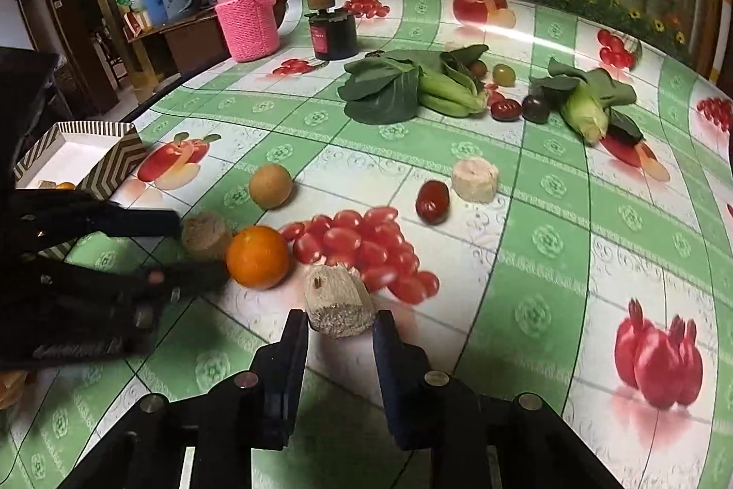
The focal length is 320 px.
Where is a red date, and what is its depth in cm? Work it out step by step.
Position in the image: (434, 195)
Edges: (416, 198), (448, 206)
Size in the image = sqrt((448 - 416)^2 + (206 - 198)^2) = 33 px
Actual size ≈ 1.8 cm
Depth = focal length * actual size / size in the image = 320 * 1.8 / 33 = 17.5 cm
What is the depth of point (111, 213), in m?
0.149
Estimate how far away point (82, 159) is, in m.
0.282
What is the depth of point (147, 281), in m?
0.113
